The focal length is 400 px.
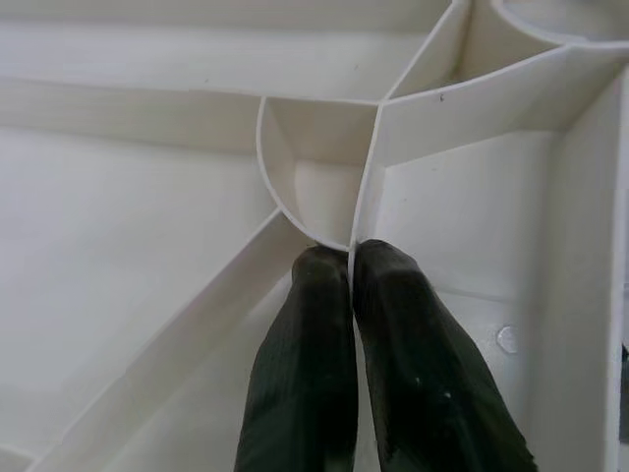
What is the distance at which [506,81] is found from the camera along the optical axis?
0.10 m

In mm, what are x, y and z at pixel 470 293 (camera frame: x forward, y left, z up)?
(103, -41, -15)

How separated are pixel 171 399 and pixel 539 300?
0.331 feet

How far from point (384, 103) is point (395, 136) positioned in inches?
0.43

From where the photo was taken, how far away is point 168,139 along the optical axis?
0.498 feet

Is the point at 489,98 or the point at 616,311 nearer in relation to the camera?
the point at 616,311

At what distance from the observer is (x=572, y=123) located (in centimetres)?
10.7

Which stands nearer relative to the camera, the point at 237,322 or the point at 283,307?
the point at 283,307

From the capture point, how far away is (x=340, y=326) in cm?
6.7

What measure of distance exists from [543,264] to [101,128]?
16.6 centimetres

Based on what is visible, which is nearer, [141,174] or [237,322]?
[237,322]

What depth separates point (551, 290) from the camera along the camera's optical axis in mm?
95

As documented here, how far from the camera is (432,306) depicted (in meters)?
0.07

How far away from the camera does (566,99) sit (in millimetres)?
101

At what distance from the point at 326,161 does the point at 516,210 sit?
5.6cm

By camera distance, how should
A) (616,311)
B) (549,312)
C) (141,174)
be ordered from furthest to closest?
(141,174)
(549,312)
(616,311)

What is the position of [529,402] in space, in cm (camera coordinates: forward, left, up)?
(9.1, -5.0, -3.8)

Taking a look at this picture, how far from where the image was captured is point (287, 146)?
125 mm

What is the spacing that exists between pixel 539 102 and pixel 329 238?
0.217ft

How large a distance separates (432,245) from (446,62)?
2.23 inches

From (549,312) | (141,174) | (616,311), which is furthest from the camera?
(141,174)

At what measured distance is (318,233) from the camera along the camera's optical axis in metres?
0.12

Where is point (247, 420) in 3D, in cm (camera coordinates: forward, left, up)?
(6.1, 1.0, -2.8)
